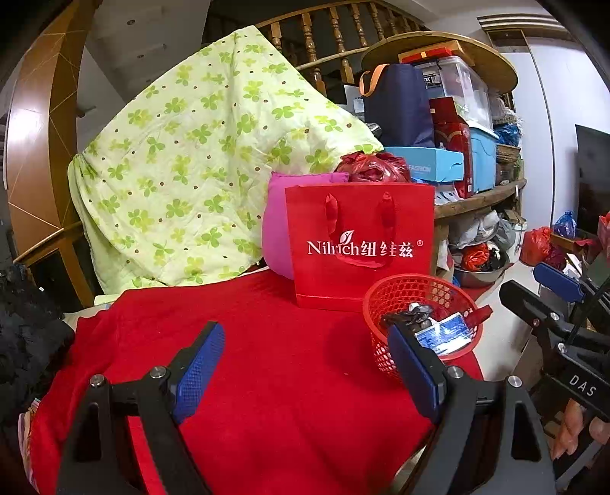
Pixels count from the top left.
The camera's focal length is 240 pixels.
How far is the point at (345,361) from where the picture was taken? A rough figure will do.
0.45 m.
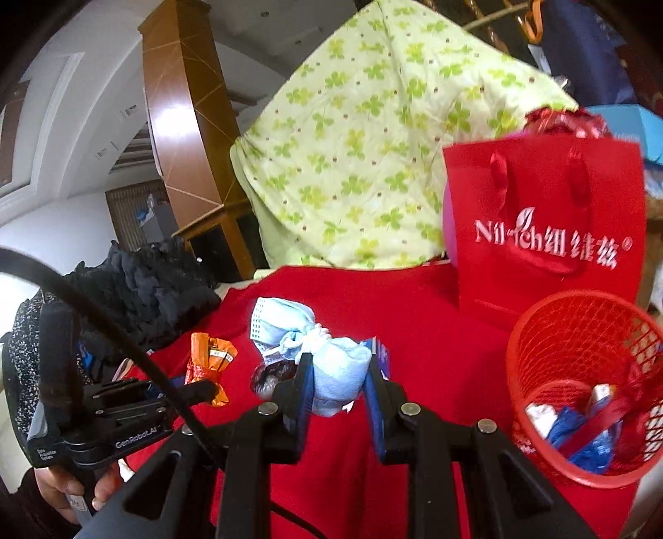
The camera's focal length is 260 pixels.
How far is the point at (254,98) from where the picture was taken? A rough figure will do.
3.03 m.
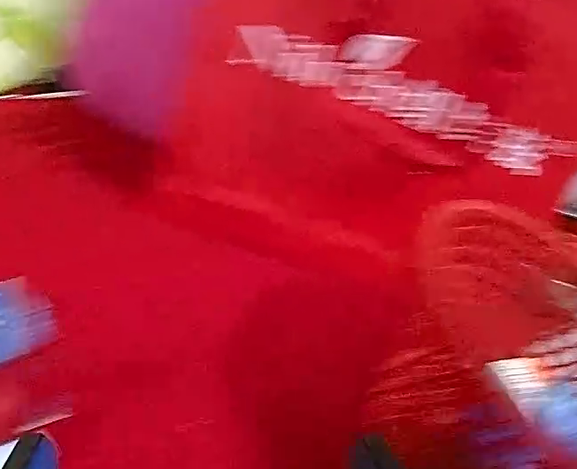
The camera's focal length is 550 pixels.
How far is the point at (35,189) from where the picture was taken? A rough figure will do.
0.49 m.
